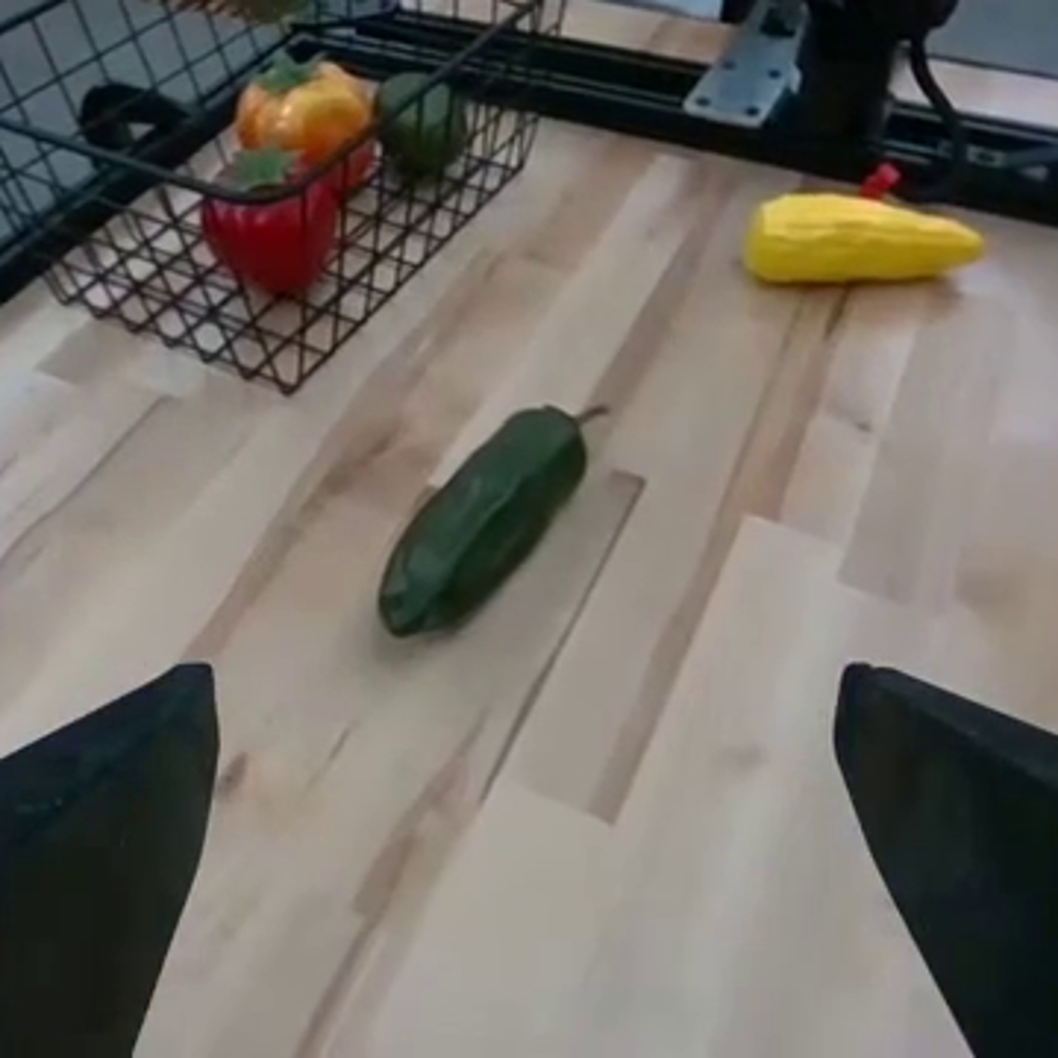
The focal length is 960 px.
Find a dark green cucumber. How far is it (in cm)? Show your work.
Location: (483, 515)
Edge pixels: (445, 484), (522, 561)
Size in the image = √((522 - 445)² + (561 - 484)²) = 109 px
Physical size ≈ 4.3 cm
Distance from the camera = focal length · physical size / size in the image = 960 · 4.3 / 109 = 37.9 cm
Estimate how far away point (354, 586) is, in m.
0.391
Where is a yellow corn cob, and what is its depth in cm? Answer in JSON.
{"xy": [862, 239], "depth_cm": 48.1}
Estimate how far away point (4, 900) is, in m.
0.064
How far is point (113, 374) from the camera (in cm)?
48.2
